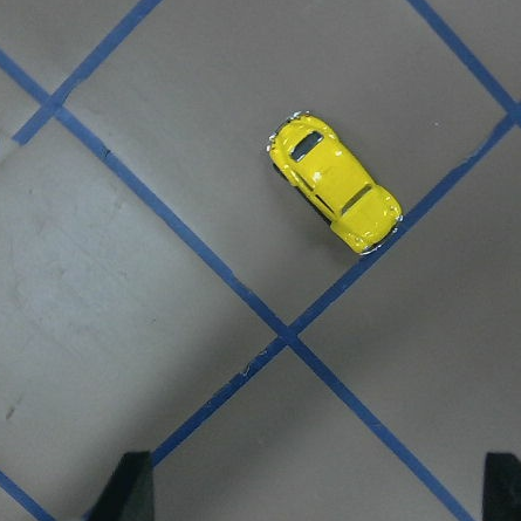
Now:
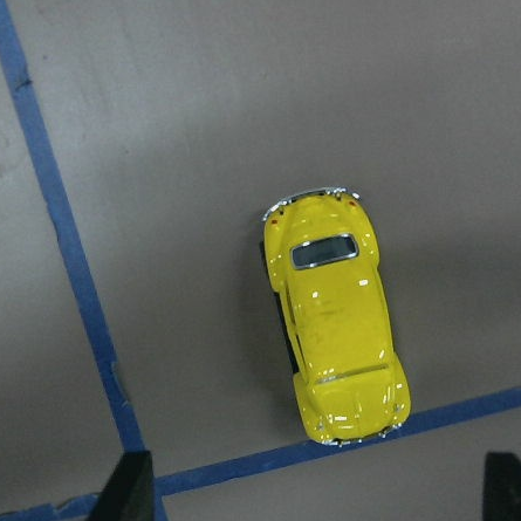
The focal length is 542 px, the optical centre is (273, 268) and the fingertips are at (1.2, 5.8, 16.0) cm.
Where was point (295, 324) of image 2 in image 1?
[312, 190]
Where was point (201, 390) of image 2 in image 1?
[286, 263]
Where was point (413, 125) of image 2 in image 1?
[316, 59]
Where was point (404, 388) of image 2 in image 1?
[391, 198]
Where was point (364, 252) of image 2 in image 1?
[326, 135]
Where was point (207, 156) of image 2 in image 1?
[219, 136]
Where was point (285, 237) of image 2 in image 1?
[282, 151]
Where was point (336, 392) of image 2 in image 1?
[355, 216]
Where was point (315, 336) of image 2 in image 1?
[325, 187]
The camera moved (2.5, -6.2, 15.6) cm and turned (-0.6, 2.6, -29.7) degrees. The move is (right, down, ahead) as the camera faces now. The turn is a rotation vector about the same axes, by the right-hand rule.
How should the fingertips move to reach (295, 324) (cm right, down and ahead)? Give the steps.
In image 1: (312, 190)
Lens distortion: small
Without the rotation = (312, 190) rotated by (0.6, -2.6, 29.7) degrees = (323, 208)
Shift in y = 208 - 324 = -116 px
Pixels from centre = 208 - 268 = -60 px
Depth = (focal length * move down - pixels from centre * move ahead) / shift = (542 * (-6.2) - (-60) * 15.6) / (-116) = (-3360.4 - (-936)) / (-116) = -2424.4 / (-116) = 20.9 cm
Right of the camera = (x - centre x) * depth / focal length = (295 - 273) * 20.9 / 542 = 0.8 cm
Down from the camera = (y - centre y) * depth / focal length = (324 - 268) * 20.9 / 542 = 2.2 cm
From the fingertips = (right, down, depth) - fingertips = (0.8, 2.2, 20.9) - (1.2, 5.8, 16.0) = (-0.4, -3.6, 4.9) cm
Between the fingers? no
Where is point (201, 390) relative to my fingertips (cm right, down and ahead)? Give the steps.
In image 1: (286, 263)
Lens distortion: small
Without the rotation = (286, 263) rotated by (0.6, -2.6, 29.7) degrees = (265, 258)
Shift in y = 258 - 390 = -132 px
Pixels from centre = 258 - 268 = -10 px
Depth = (focal length * move down - pixels from centre * move ahead) / shift = (542 * (-6.2) - (-10) * 15.6) / (-132) = (-3360.4 - (-156)) / (-132) = -3204.4 / (-132) = 24.3 cm
Right of the camera = (x - centre x) * depth / focal length = (201 - 273) * 24.3 / 542 = -3.2 cm
Down from the camera = (y - centre y) * depth / focal length = (390 - 268) * 24.3 / 542 = 5.5 cm
From the fingertips = (right, down, depth) - fingertips = (-3.2, 5.5, 24.3) - (1.2, 5.8, 16.0) = (-4.4, -0.3, 8.3) cm
Between the fingers? no
